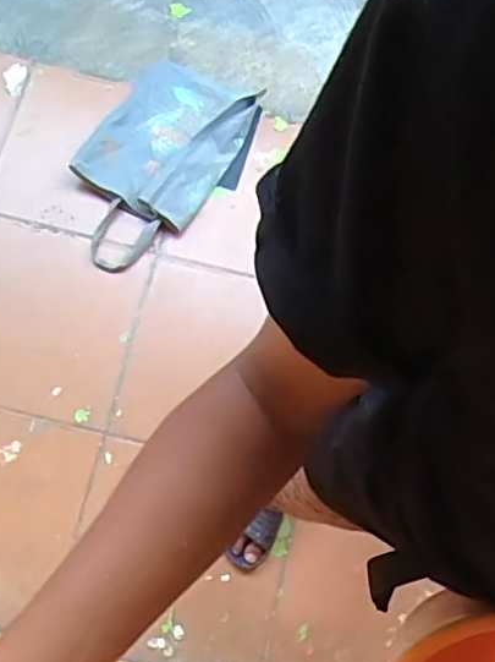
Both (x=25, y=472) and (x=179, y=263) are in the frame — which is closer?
(x=25, y=472)

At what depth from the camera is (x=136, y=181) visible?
154.9 centimetres

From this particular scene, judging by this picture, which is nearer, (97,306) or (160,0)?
(97,306)

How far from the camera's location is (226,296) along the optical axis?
1.543 m

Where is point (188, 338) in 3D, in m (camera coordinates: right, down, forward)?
(-0.128, 0.016, 1.513)

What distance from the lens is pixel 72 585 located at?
0.364 meters

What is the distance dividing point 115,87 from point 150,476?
146.4cm

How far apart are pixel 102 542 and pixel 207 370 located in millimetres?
1142

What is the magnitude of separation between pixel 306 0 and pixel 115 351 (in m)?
1.265

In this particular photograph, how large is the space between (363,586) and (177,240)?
817 mm

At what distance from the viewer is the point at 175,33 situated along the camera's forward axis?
1.864m

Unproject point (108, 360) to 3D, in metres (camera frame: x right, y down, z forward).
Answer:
(-0.300, 0.063, 1.491)

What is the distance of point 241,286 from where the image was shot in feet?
5.097

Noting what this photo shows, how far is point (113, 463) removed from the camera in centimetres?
138.9

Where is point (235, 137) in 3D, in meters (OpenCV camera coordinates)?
(-0.029, -0.448, 1.624)

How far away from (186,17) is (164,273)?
83.7cm

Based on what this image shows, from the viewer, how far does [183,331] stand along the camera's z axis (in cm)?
150.7

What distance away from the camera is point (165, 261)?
1521mm

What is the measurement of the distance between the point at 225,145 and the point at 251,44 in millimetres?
420

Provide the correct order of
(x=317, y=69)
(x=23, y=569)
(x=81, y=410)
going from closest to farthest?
(x=23, y=569) → (x=81, y=410) → (x=317, y=69)

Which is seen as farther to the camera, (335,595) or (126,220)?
(126,220)

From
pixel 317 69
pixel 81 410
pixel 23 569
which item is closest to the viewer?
pixel 23 569

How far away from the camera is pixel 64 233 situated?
1.515 metres
